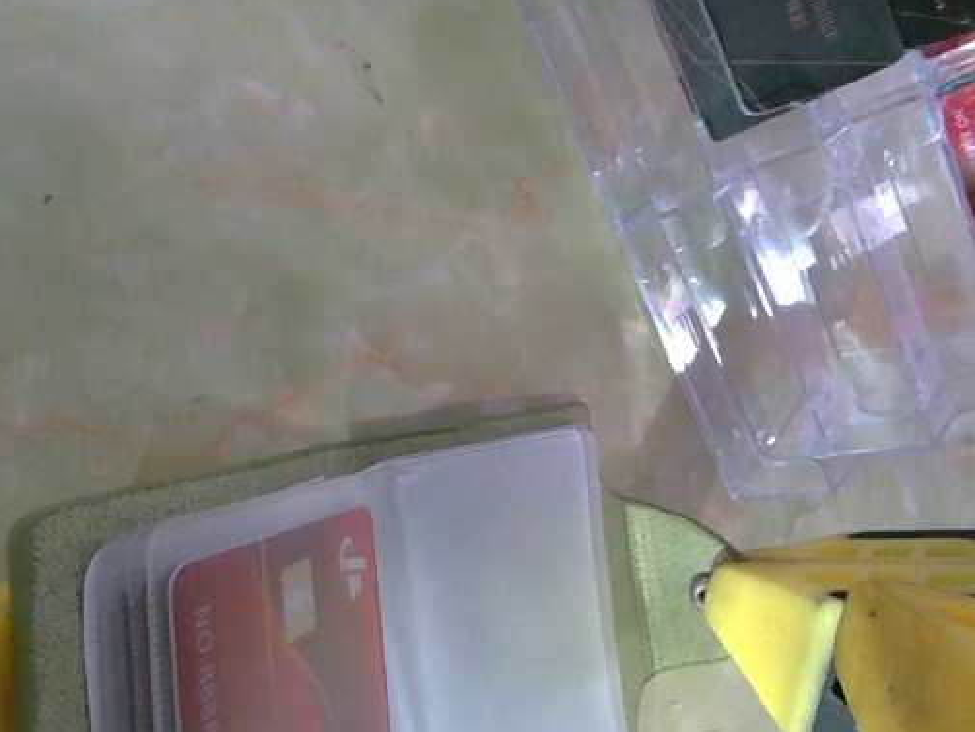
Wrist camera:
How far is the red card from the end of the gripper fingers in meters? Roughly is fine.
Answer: 0.03
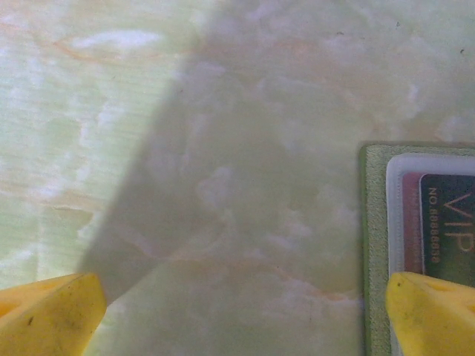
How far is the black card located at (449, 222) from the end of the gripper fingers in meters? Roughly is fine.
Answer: 0.08
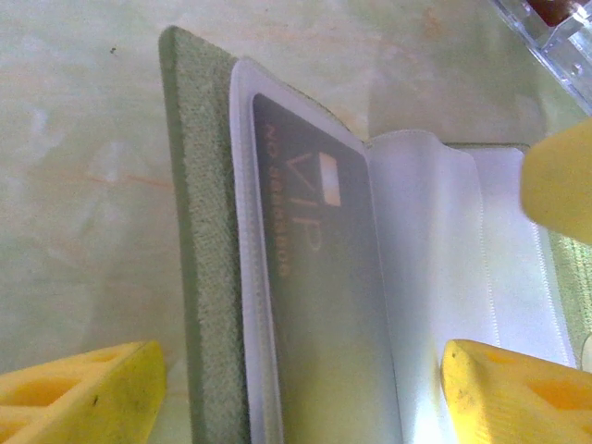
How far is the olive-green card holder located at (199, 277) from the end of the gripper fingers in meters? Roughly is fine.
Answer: 0.05
